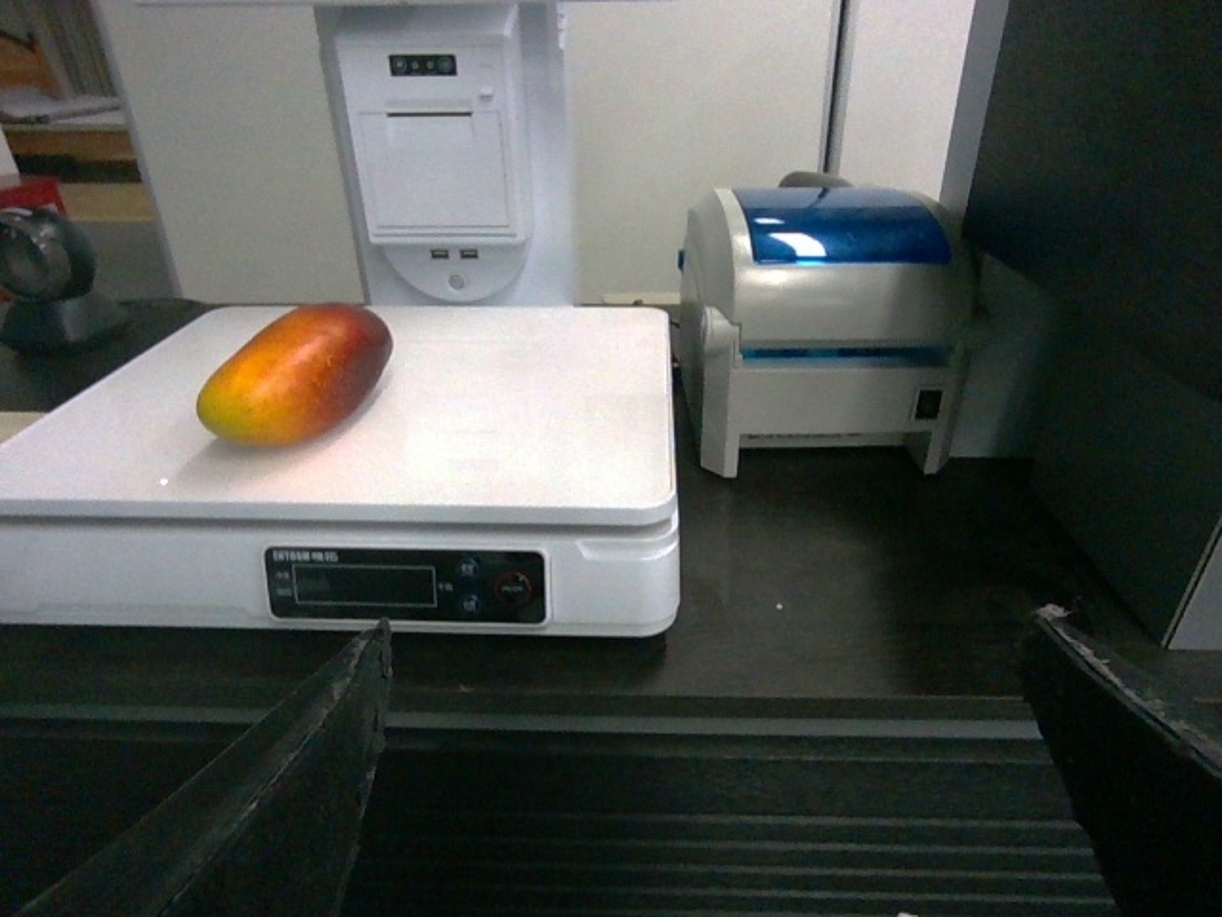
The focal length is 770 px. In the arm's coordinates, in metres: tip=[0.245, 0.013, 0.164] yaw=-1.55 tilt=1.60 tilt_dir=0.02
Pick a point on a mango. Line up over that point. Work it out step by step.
Mango: pixel (296, 375)
Spot straight below the gripper: below the picture
Gap right in the picture ≈ -0.171 m
Gap up in the picture ≈ 0.270 m
Picture right, in the arm's axes = (cos(yaw), sin(yaw)) = (cos(-1.55), sin(-1.55)) = (0.021, -1.000)
Picture up, in the arm's axes = (-sin(yaw), cos(yaw)) = (1.000, 0.021)
Move = gap right * picture right + gap up * picture up = -0.171 * (0.021, -1.000) + 0.270 * (1.000, 0.021) = (0.266, 0.177) m
Target = tip + move = (0.245, 0.013) + (0.266, 0.177) = (0.511, 0.190) m
Distance to move = sqrt(0.266^2 + 0.177^2) = 0.320 m
Already lined up (within 0.02 m)? 0.320 >= 0.02, so no
